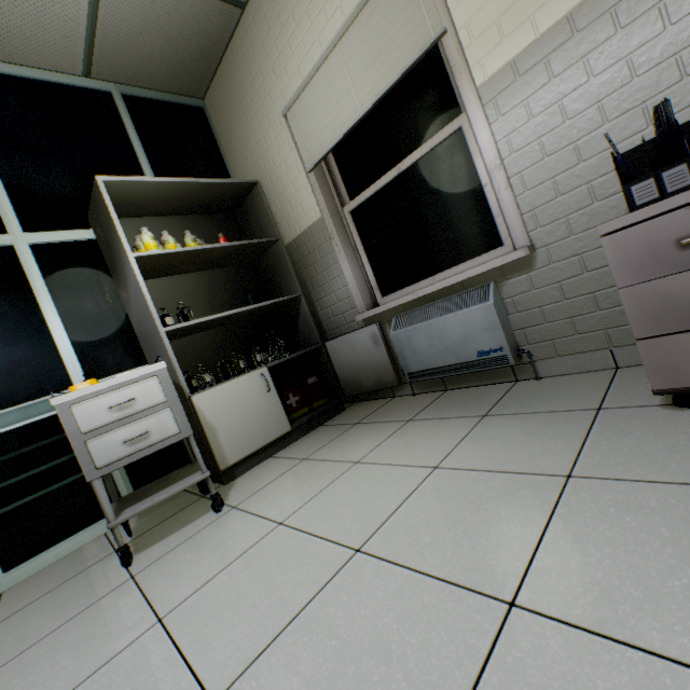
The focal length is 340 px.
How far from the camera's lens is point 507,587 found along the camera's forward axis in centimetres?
79

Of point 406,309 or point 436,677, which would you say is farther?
point 406,309

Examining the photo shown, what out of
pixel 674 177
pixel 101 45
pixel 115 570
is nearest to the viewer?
pixel 674 177

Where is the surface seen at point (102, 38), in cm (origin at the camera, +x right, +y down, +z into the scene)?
(-177, -224, 252)

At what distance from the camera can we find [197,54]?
292 cm

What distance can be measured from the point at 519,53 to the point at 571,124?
1.43 feet

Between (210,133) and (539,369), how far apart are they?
3.64 m

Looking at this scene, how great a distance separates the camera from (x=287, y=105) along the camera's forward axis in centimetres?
263

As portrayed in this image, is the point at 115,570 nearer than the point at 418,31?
Yes

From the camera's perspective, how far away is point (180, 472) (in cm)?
208

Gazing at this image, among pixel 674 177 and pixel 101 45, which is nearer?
pixel 674 177

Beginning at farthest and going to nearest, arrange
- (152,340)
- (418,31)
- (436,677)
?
(152,340) → (418,31) → (436,677)

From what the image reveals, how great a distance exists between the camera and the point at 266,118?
2920 millimetres

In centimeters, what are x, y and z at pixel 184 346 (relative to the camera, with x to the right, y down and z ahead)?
(-129, 1, 278)

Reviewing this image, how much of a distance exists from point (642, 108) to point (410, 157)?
1.19m

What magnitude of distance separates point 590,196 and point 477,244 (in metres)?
0.64

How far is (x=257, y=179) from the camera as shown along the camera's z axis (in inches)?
128

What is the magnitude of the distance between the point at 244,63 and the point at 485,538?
12.2 feet

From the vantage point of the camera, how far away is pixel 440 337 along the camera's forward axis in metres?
2.26

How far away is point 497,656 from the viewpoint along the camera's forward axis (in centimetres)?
66

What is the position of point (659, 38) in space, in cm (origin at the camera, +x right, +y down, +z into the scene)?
(122, -119, 134)

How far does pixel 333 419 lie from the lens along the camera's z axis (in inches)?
113

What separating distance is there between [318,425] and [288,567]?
5.51 feet
